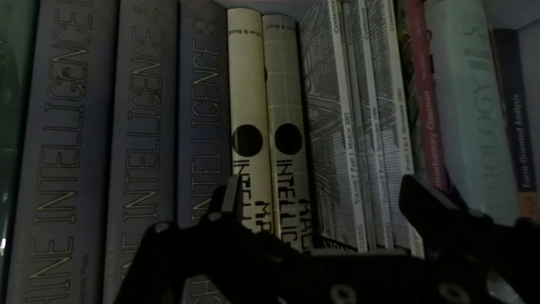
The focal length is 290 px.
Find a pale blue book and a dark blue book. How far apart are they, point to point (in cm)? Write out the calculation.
Pale blue book: pixel (475, 142), depth ≈ 18.4 cm
Dark blue book: pixel (203, 97), depth ≈ 20.0 cm
Offset in the image plane ≈ 17.9 cm
Depth offset = 20.0 - 18.4 = 1.6 cm
Straight-line distance = sqrt(offset in the image plane^2 + depth offset^2) = sqrt(17.9^2 + 1.6^2) = 18.0 cm
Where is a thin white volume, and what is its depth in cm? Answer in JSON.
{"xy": [349, 133], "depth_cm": 19.3}
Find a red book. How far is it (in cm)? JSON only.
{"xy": [426, 99], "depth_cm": 19.0}
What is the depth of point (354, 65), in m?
0.20
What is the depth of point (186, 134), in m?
0.20
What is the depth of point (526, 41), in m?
0.24
